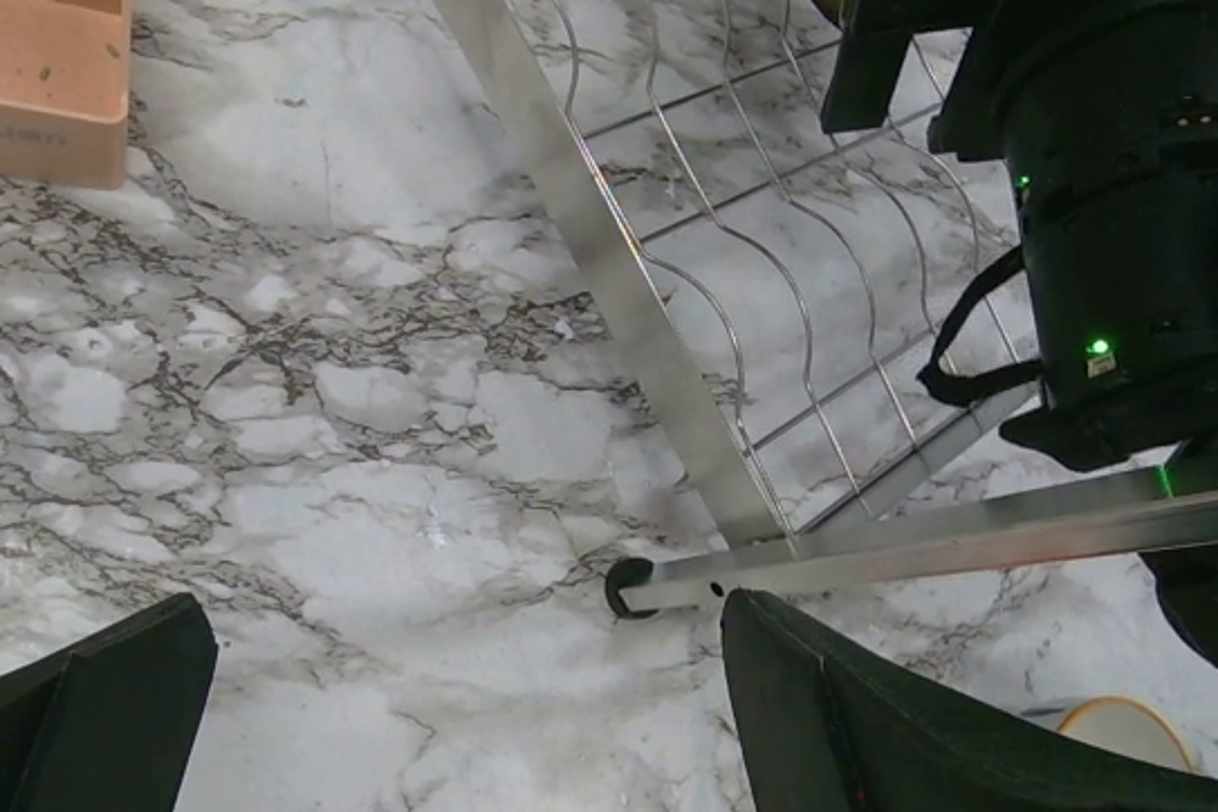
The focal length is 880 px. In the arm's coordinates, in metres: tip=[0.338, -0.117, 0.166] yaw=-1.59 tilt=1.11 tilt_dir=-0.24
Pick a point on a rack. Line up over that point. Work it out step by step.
Rack: at (772, 265)
Where the gripper would land: (295, 638)
Offset right in the image ≈ 0.202 m
Offset up in the image ≈ 0.166 m
Image right, in the arm's axes = (cos(yaw), sin(yaw)) = (cos(-1.59), sin(-1.59)) = (-0.019, -1.000)
Image up, in the arm's axes = (-sin(yaw), cos(yaw)) = (1.000, -0.019)
Move = offset right × image right + offset up × image up = 0.202 × (-0.019, -1.000) + 0.166 × (1.000, -0.019) = (0.162, -0.205) m
Goal = tip + move = (0.338, -0.117) + (0.162, -0.205) = (0.500, -0.322) m
Distance to move = √(0.162² + (-0.205)²) = 0.261 m
Lined up to begin with (within 0.02 m)? 0.261 ≥ 0.02, so no
